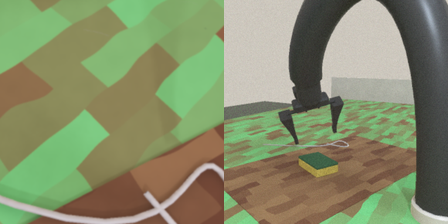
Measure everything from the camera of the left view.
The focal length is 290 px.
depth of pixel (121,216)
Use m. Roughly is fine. 0.17 meters
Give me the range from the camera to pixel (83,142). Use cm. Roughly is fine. 18 centimeters
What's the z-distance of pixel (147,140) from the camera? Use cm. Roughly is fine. 20 centimeters
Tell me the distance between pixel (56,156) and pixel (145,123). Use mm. 65 millimeters
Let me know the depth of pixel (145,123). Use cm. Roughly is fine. 20 centimeters
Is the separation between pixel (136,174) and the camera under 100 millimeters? no
